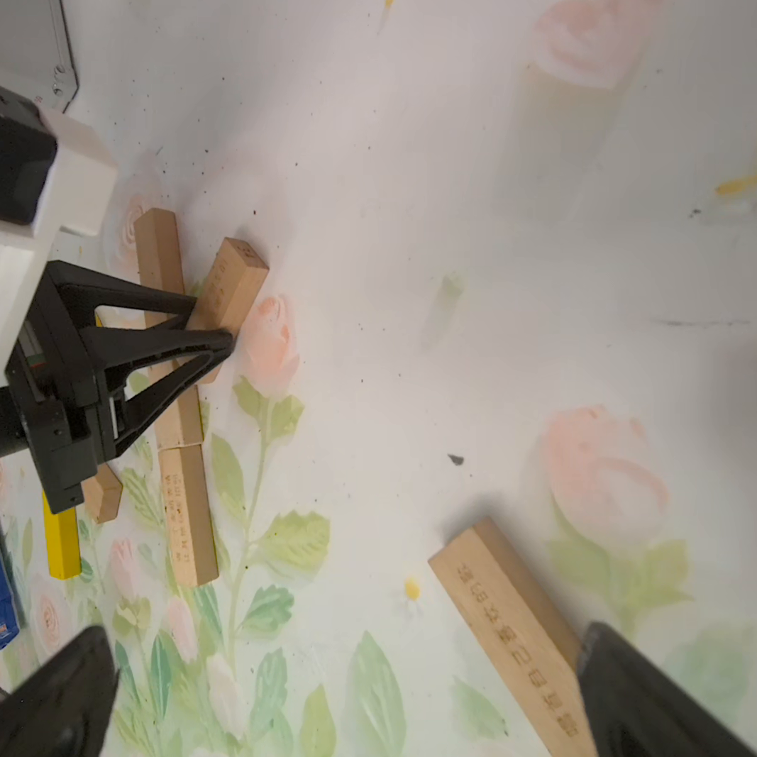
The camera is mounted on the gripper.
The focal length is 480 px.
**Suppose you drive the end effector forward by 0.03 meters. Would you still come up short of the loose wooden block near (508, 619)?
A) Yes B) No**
A

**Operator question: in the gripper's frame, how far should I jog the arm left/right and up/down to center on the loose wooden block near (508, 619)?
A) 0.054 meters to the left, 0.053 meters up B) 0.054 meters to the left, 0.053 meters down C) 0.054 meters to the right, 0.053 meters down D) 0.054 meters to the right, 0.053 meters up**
C

